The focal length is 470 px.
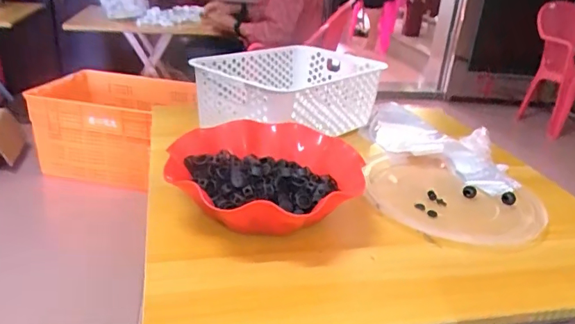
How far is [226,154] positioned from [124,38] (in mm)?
1487

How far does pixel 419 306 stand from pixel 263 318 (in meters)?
0.15

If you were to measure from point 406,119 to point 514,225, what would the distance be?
0.41 metres

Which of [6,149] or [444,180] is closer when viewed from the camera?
[444,180]

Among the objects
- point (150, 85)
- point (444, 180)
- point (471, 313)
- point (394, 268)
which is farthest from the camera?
point (150, 85)

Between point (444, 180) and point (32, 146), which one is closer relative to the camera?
point (444, 180)

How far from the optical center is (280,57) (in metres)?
0.96

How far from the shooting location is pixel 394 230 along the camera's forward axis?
561 mm

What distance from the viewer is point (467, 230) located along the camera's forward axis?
1.875 ft

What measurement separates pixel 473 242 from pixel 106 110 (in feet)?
4.20

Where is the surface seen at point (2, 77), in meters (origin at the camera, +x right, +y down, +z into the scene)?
(-1.157, -0.342, 1.916)

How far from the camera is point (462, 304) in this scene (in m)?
0.45

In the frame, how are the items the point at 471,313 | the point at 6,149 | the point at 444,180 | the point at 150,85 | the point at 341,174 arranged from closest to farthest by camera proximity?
the point at 471,313 → the point at 341,174 → the point at 444,180 → the point at 6,149 → the point at 150,85

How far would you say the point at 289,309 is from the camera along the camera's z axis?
426mm

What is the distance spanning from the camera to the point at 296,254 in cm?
50.0

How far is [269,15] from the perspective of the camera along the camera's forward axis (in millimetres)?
2217

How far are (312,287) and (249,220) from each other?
0.09 metres

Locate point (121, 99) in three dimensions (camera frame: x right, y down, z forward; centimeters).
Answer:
(-74.8, -28.0, 212.4)

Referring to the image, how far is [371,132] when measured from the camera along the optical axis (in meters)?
0.86

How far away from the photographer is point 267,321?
41.0 centimetres

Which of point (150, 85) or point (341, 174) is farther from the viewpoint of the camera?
point (150, 85)

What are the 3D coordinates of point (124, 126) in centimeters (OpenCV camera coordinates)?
(-53.5, -11.5, 155.2)

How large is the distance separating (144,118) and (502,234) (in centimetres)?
120.6
